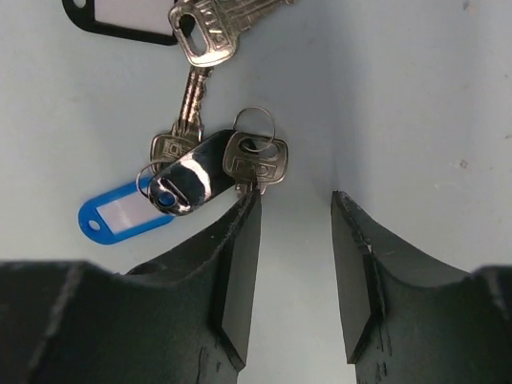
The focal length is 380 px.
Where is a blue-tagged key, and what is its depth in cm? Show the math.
Pixel: (117, 216)
Endpoints: (114, 189), (131, 236)
Size in pixels = √((131 - 114)² + (236 - 189)²) = 50 px
Physical size ≈ 2.2 cm
Distance = focal length × physical size / size in pixels = 380 × 2.2 / 50 = 16.7 cm
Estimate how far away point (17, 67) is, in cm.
14.7
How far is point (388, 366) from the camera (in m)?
0.067
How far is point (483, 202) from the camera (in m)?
0.149
